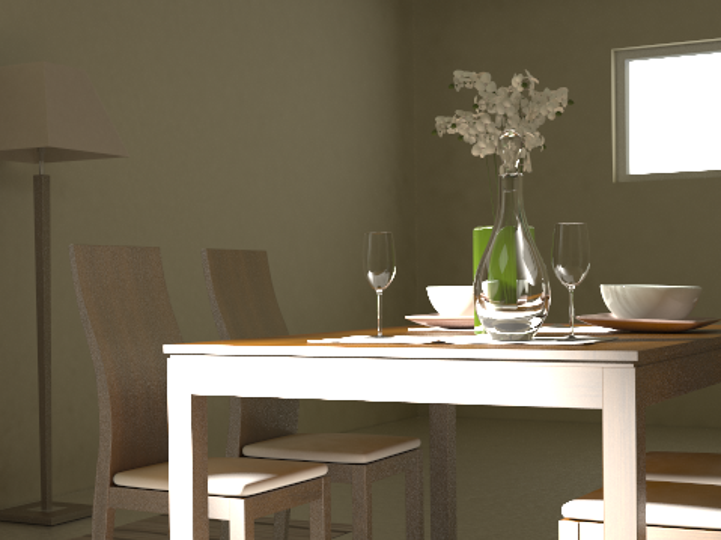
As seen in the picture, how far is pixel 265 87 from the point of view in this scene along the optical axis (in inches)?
292

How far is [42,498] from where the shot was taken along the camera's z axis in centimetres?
522

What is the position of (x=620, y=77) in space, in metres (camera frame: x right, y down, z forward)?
(1.65, -1.22, 8.62)

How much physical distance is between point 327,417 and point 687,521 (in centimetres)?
551

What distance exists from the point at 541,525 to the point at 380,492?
39.5 inches

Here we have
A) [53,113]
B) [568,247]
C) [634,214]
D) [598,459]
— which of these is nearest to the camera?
[568,247]

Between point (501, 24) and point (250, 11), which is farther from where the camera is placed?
point (501, 24)

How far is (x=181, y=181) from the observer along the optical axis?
262 inches

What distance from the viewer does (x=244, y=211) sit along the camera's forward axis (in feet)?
23.6

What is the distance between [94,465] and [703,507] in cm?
392

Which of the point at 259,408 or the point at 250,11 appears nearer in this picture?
the point at 259,408

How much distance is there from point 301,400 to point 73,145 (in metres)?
3.04

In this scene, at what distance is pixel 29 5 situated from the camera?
567cm

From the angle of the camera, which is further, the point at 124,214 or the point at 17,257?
the point at 124,214

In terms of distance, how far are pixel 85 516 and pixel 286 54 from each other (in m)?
3.34

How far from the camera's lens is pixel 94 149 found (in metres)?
5.16

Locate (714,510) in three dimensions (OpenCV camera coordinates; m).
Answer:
(0.67, 0.46, 2.56)

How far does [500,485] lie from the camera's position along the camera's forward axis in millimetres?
6019

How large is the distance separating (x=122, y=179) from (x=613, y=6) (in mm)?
3777

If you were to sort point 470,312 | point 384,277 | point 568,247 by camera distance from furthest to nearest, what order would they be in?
point 470,312, point 384,277, point 568,247

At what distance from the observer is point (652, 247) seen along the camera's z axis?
8.44 metres

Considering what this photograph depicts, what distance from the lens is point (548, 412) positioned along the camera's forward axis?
8.73 metres

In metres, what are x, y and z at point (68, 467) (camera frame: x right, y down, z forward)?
(-1.29, 0.87, 5.83)
